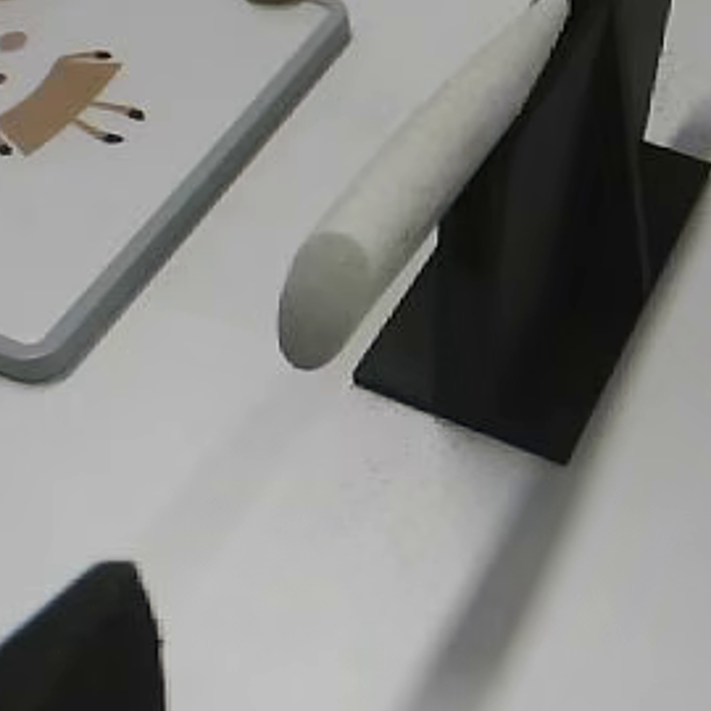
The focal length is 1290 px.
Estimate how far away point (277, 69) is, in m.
0.519
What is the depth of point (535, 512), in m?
0.409
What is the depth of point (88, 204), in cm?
46.7
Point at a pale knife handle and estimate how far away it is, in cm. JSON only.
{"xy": [377, 225], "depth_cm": 27.8}
